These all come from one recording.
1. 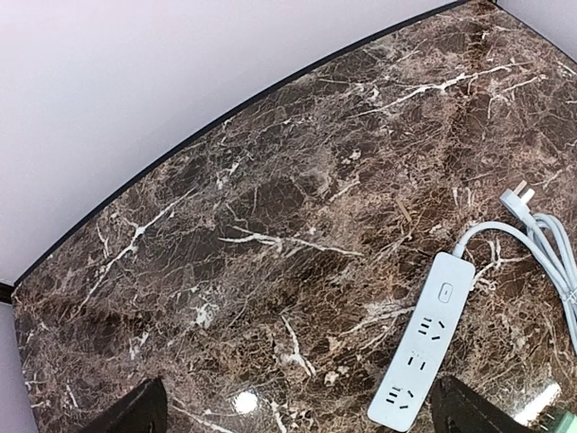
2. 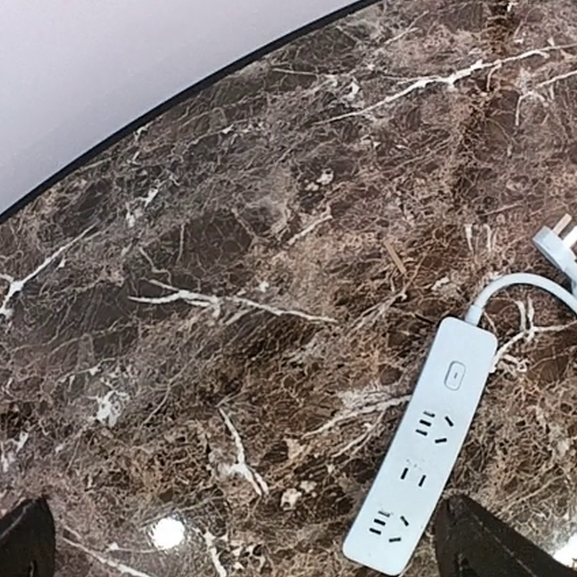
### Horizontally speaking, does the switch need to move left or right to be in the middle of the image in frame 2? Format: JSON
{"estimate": "left"}

